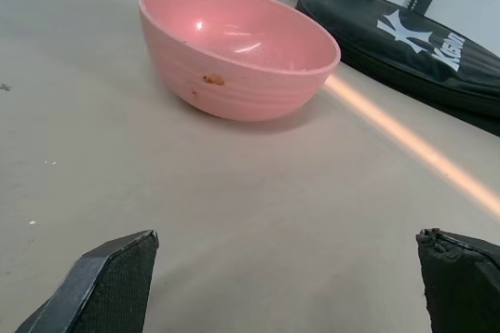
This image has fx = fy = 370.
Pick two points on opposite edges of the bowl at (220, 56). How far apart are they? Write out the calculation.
Physical span ~ 12.8 cm
Edge pixels: (151, 56), (339, 56)
Apparent span = 339 - 151 = 188 px
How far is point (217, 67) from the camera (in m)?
0.199
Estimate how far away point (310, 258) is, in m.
0.183
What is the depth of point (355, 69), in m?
0.406
